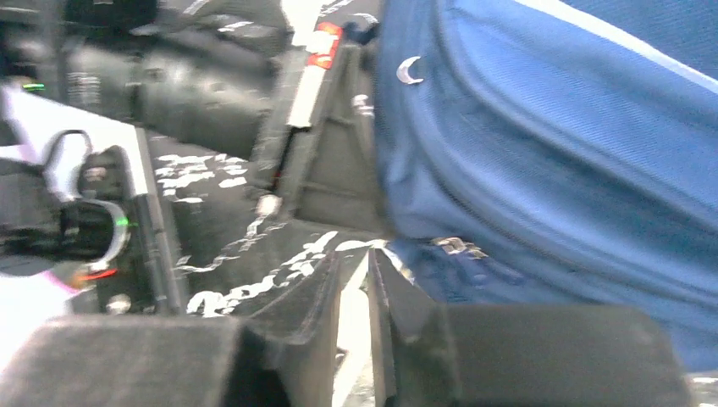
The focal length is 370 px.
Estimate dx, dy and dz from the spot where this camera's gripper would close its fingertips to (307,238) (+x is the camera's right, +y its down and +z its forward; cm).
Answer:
(-3.7, 1.0, 17.1)

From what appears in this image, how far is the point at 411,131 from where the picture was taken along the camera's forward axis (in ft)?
0.590

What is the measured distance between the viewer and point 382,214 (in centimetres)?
23.2

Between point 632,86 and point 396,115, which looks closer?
point 632,86

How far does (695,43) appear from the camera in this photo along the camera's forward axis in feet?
0.617

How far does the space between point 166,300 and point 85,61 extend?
0.264 meters

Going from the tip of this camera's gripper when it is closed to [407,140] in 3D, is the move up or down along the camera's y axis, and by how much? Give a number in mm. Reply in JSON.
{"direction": "up", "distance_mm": 51}

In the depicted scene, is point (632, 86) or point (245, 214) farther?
point (245, 214)

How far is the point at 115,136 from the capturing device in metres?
0.417

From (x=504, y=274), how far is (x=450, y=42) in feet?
0.459

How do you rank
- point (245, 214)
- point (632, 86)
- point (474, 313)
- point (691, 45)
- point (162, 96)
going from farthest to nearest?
1. point (245, 214)
2. point (691, 45)
3. point (162, 96)
4. point (632, 86)
5. point (474, 313)

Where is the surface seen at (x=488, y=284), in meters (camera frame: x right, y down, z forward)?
(0.080, 0.048, 0.229)

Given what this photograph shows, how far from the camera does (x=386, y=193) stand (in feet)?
0.720

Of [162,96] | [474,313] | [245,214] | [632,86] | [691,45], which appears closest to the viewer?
[474,313]

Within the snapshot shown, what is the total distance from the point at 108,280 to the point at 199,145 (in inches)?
11.33

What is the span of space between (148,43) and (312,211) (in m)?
0.112

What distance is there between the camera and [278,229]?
33.1 cm

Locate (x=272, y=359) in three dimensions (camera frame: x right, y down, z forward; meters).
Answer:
(-0.011, 0.019, 0.046)

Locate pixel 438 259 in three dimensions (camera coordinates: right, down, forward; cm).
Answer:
(4.9, 3.2, 22.9)

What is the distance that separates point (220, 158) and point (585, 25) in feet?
1.051

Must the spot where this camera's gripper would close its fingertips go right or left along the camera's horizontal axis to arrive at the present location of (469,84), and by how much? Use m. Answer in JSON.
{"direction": "right", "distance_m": 0.053}

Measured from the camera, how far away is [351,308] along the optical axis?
25.1 centimetres

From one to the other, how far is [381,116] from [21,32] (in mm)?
158

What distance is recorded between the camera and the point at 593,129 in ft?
0.468

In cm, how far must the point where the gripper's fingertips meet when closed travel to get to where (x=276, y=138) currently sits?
6.3

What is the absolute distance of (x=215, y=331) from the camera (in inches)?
1.32
